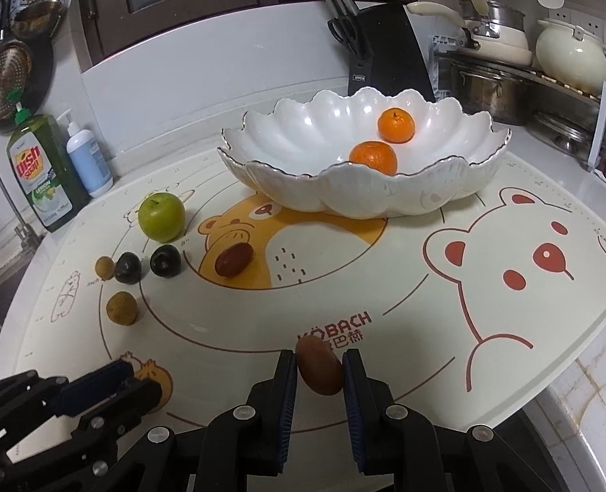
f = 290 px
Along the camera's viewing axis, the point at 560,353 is 114mm out.
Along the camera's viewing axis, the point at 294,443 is 115mm out.
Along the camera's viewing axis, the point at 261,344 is 163mm out.
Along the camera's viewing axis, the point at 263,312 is 182mm out.
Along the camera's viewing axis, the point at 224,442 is 56mm out.
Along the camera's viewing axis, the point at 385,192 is 174mm out.
